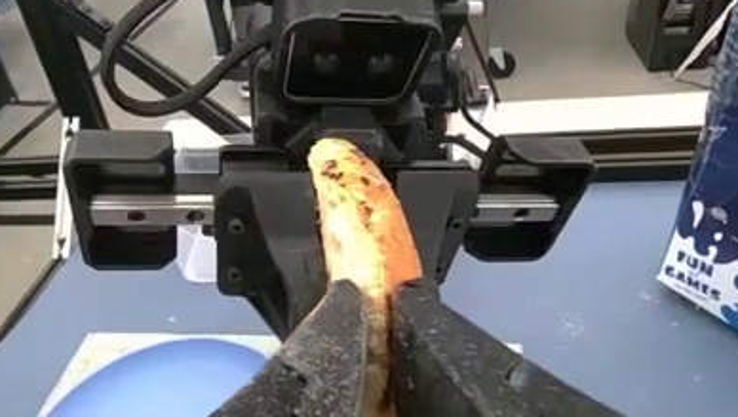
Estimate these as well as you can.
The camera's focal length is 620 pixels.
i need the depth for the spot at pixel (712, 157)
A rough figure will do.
Approximately 17 inches.
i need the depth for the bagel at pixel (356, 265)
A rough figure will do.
Approximately 4 inches.
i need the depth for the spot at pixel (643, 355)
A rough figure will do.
Approximately 18 inches.
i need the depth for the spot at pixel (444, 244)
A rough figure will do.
Approximately 9 inches.
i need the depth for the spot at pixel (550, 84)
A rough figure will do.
Approximately 104 inches.
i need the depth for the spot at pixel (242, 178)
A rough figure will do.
Approximately 7 inches.
